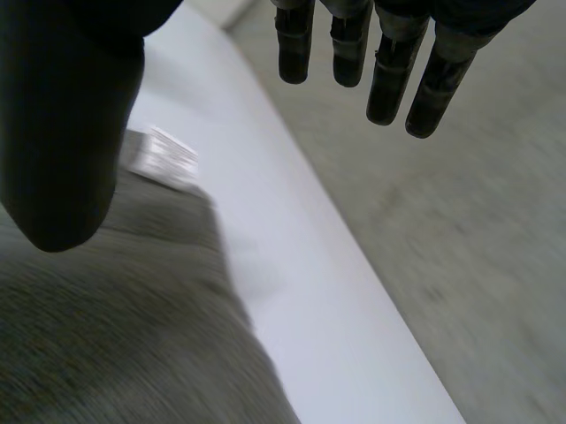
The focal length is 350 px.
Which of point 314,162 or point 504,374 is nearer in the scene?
point 504,374

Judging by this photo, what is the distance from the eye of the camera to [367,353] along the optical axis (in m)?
0.44

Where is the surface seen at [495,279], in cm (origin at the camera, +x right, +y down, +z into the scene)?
(34.9, 11.4, 55.8)

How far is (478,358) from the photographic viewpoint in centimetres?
56.3

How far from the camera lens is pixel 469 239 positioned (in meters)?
0.58

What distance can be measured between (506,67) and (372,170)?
0.28m

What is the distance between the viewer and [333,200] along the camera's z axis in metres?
0.72

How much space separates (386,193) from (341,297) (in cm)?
26.8

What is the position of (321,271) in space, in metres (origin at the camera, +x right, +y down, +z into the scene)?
(0.057, 0.085, 0.475)

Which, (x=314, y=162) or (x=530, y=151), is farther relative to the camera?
(x=314, y=162)

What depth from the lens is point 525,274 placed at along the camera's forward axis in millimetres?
538

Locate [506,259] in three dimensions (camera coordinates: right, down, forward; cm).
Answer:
(36.2, 8.0, 55.3)

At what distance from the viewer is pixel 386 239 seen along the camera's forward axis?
0.66 m

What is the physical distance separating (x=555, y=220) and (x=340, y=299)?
35.7 centimetres

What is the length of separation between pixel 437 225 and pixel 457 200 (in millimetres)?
54

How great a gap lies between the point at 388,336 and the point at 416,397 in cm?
8.7

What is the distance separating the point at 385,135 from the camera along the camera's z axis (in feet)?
2.22

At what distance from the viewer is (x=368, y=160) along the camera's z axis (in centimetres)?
69.1

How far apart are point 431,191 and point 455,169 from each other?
55 mm

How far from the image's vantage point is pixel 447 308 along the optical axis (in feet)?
1.94
